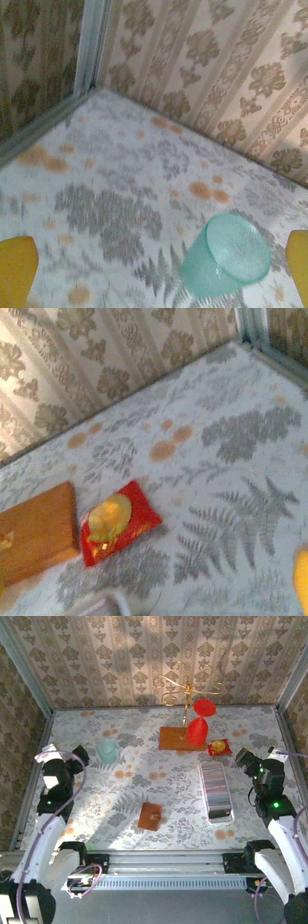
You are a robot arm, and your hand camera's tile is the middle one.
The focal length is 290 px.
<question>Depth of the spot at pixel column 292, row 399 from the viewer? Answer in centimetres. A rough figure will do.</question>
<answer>41 cm</answer>
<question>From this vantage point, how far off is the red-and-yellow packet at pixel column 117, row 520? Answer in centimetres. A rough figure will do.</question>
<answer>36 cm</answer>
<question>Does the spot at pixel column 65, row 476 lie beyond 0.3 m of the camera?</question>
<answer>Yes</answer>
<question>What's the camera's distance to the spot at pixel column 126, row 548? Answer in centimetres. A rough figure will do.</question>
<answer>35 cm</answer>
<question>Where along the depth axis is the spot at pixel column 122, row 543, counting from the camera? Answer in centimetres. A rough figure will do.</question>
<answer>34 cm</answer>
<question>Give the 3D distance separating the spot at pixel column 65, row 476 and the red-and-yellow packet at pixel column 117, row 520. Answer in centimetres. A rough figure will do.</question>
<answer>16 cm</answer>
